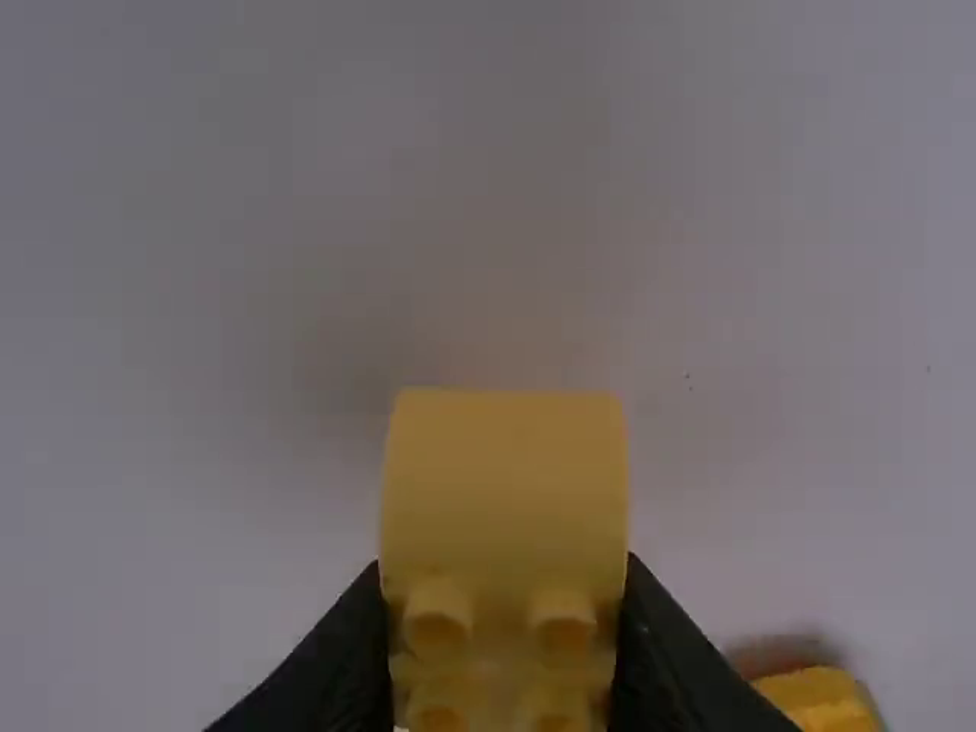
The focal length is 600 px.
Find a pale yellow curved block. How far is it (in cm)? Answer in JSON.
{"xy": [504, 545], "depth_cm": 7.8}
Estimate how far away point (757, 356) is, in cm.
11.4
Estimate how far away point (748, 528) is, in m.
0.134
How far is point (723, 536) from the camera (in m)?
0.135
